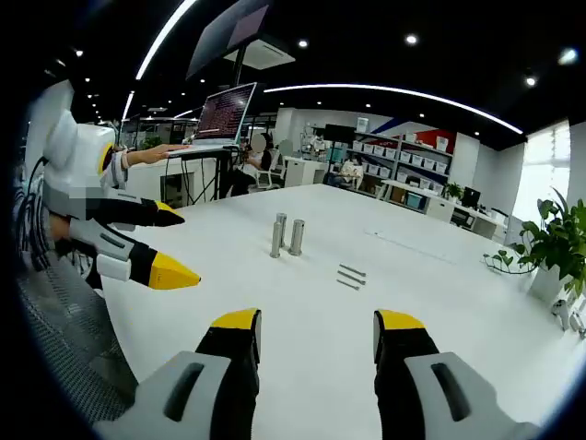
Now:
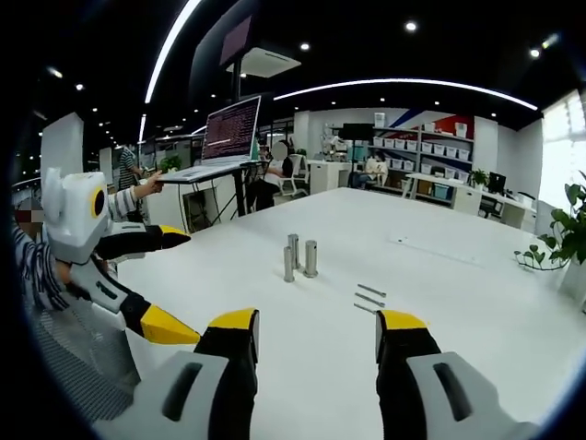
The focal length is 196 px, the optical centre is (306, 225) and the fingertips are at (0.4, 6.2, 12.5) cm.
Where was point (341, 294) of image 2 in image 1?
[324, 271]
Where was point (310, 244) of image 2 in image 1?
[298, 223]
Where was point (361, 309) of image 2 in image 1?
[343, 284]
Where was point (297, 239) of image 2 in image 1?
[285, 218]
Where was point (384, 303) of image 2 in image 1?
[365, 282]
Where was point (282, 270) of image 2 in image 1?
[268, 247]
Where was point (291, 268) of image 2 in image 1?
[278, 245]
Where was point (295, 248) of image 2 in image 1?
[282, 226]
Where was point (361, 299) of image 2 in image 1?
[343, 276]
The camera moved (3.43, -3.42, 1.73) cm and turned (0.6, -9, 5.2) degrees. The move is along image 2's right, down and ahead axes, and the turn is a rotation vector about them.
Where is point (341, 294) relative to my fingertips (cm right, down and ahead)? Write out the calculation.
In image 1: (324, 271)
Lens distortion: too large to triangulate
Depth by eye: about 29.7 cm
Right of the camera: about 5.7 cm
Down from the camera: about 11.0 cm
From the fingertips = (right, down, depth) - fingertips = (5.7, 11.0, 29.7) - (0.4, 6.2, 12.5) = (5.3, 4.8, 17.2) cm
Is that point where the fingertips would close? no
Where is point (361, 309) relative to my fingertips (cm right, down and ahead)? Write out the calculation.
In image 1: (343, 284)
Lens distortion: too large to triangulate
Depth by eye: about 26.4 cm
Right of the camera: about 8.3 cm
Down from the camera: about 12.4 cm
From the fingertips = (right, down, depth) - fingertips = (8.3, 12.4, 26.4) - (0.4, 6.2, 12.5) = (7.9, 6.2, 13.9) cm
Is that point where the fingertips would close? no
